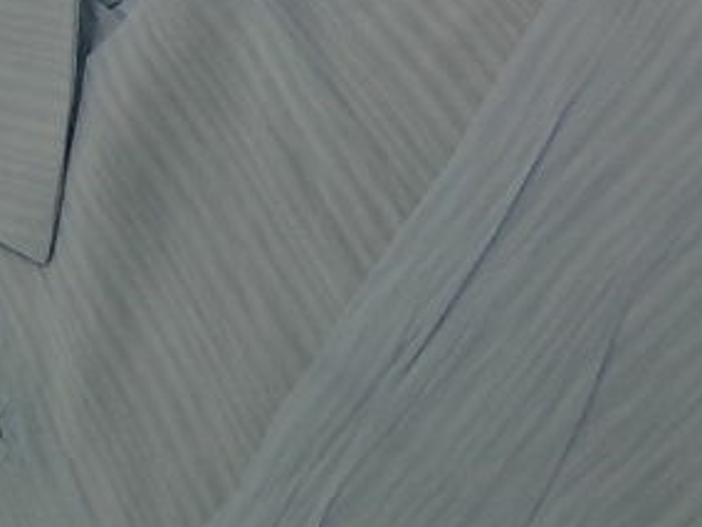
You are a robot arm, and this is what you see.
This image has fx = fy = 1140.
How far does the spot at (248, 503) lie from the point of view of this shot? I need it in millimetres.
267 millimetres
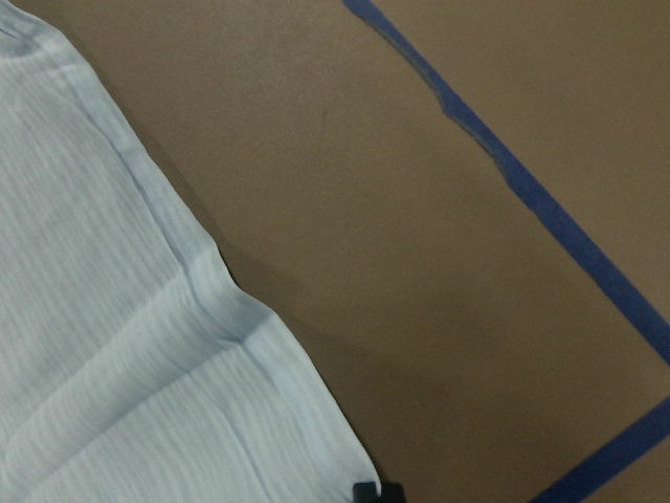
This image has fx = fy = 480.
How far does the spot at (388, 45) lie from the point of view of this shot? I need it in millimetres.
214 millimetres
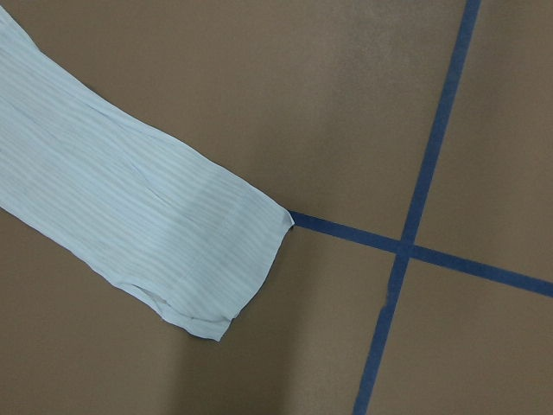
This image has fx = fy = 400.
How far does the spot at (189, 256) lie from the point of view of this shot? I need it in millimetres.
309 millimetres
